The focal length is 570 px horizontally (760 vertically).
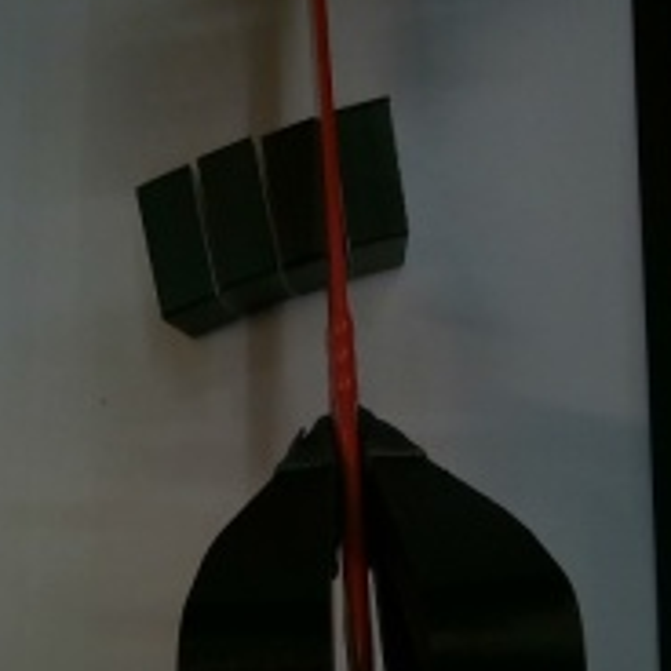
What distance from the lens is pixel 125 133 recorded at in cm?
23.3

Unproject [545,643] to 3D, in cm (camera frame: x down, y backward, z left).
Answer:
(2.9, -7.1, -2.6)

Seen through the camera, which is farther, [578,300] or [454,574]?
[578,300]

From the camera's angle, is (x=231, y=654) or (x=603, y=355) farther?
(x=603, y=355)

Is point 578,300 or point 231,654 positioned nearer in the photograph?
point 231,654

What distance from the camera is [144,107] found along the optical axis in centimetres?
23.4

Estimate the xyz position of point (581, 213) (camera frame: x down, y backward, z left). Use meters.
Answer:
(-0.035, -0.221, -0.094)

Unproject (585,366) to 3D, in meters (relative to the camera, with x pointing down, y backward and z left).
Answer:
(0.009, -0.215, -0.094)

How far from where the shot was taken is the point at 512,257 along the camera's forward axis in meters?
0.221

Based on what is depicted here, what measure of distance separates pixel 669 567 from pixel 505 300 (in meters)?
0.094

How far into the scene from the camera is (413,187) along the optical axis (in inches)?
8.87

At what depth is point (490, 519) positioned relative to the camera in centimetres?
8.8

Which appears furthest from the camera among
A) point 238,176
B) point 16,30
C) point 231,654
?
point 16,30

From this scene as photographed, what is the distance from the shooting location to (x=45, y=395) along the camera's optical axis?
0.223 metres

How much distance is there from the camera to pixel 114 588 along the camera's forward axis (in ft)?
0.702

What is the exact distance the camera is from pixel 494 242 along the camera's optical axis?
0.222 m

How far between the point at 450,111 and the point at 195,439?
13.8 centimetres

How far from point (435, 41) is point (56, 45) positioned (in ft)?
0.512

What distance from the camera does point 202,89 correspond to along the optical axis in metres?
0.234

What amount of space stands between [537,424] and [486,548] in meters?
0.143

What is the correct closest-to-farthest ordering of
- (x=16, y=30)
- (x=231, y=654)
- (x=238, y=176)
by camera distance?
(x=231, y=654) < (x=238, y=176) < (x=16, y=30)

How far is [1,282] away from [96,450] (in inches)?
2.60

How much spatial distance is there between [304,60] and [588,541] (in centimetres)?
17.7
